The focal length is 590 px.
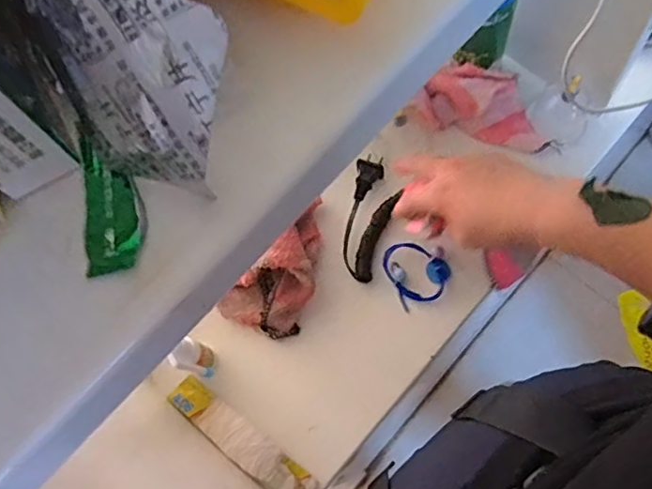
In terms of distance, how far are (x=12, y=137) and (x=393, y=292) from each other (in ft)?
1.382

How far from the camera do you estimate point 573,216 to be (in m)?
0.384

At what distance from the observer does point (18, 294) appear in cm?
16.5

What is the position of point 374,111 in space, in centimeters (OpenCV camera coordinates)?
(1.6, -3.9, 18.4)

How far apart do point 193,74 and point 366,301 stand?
432mm

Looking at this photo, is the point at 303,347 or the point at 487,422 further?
the point at 303,347

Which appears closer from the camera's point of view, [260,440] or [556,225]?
[556,225]

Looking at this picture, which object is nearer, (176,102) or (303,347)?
(176,102)

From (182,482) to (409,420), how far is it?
0.882 meters

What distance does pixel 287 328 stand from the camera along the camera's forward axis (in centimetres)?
53.6

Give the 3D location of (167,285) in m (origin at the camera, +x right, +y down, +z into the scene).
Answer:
(-0.040, 0.012, 0.161)

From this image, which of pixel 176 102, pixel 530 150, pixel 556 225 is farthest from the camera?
pixel 530 150

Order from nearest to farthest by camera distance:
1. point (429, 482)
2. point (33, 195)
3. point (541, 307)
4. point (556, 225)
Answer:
point (33, 195), point (429, 482), point (556, 225), point (541, 307)

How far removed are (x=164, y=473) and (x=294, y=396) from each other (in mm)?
128

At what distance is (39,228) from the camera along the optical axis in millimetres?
172

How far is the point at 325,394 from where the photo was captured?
535mm

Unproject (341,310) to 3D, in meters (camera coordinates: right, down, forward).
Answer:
(0.018, 0.065, 0.555)

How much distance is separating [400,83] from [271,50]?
4.0 cm

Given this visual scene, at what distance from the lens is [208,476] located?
53.6 cm

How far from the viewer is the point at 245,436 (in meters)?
0.516

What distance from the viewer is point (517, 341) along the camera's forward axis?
1315mm

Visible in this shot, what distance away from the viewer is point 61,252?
0.168 meters

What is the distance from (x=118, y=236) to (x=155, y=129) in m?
0.036
